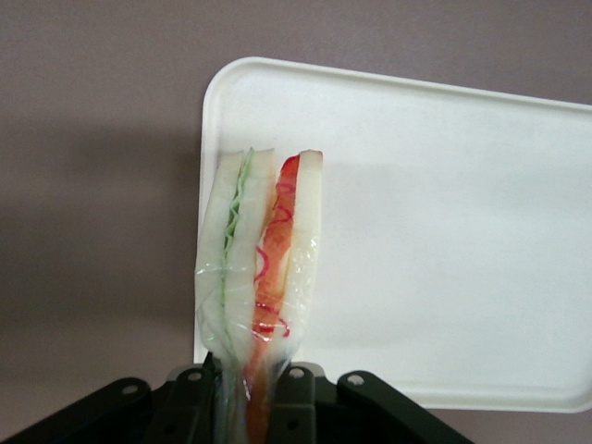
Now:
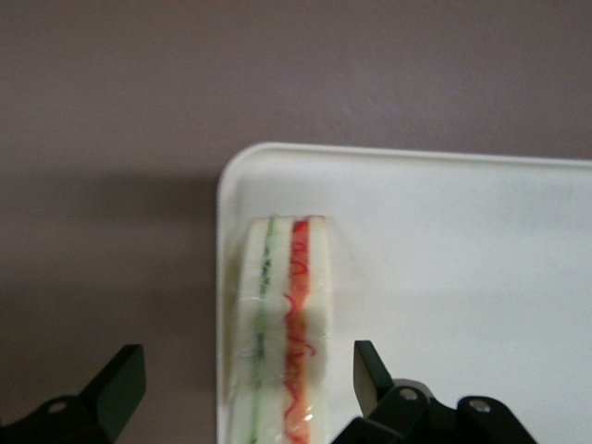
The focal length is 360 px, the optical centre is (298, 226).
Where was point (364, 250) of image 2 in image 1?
[339, 171]
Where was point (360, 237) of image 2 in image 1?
[336, 159]
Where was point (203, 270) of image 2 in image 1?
[184, 183]
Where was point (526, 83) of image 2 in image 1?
[503, 18]
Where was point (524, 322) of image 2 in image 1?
[477, 248]
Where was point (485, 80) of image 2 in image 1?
[465, 11]
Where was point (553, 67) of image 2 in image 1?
[529, 3]
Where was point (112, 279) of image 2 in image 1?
[93, 187]
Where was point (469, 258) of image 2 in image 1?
[434, 186]
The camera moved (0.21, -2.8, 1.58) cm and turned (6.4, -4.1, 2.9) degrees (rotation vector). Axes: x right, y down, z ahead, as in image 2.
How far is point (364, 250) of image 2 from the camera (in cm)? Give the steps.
In image 1: (339, 171)
Lens distortion: small
With the camera's turn undone = (339, 171) rotated by (-6.4, 4.1, -2.9) degrees = (363, 209)
Disparity in y = 209 - 250 = -41 px
Pixels from centre = 209 - 226 = -17 px
Depth = (focal length × move down - pixels from centre × move ahead) / disparity = (360 × (-2.8) - (-17) × 1.58) / (-41) = (-1008 - (-26.86)) / (-41) = -981.14 / (-41) = 23.9 cm
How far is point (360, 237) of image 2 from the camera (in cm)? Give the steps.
In image 1: (336, 159)
Lens distortion: small
With the camera's turn undone = (336, 159) rotated by (-6.4, 4.1, -2.9) degrees = (359, 197)
Disparity in y = 197 - 237 = -40 px
Pixels from centre = 197 - 226 = -29 px
Depth = (focal length × move down - pixels from centre × move ahead) / disparity = (360 × (-2.8) - (-29) × 1.58) / (-40) = (-1008 - (-45.82)) / (-40) = -962.18 / (-40) = 24.1 cm
